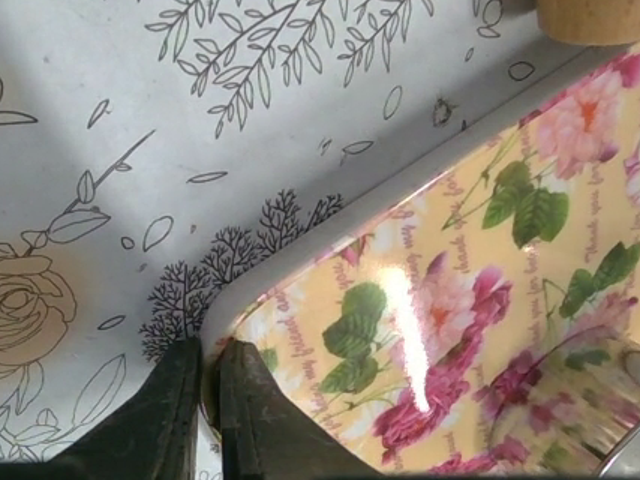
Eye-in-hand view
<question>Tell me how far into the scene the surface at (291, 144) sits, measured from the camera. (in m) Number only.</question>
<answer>0.138</answer>
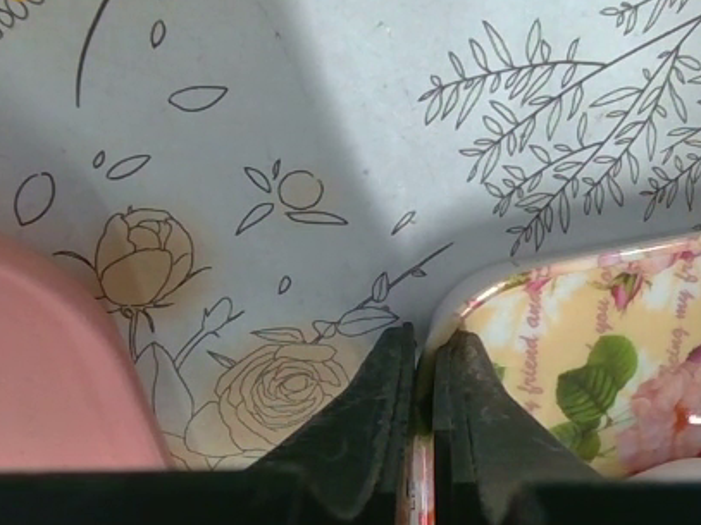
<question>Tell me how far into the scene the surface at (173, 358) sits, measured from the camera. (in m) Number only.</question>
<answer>0.143</answer>
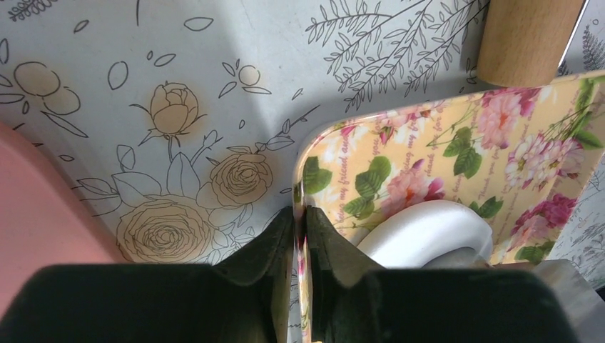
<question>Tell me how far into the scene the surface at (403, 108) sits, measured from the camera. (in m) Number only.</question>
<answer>0.125</answer>
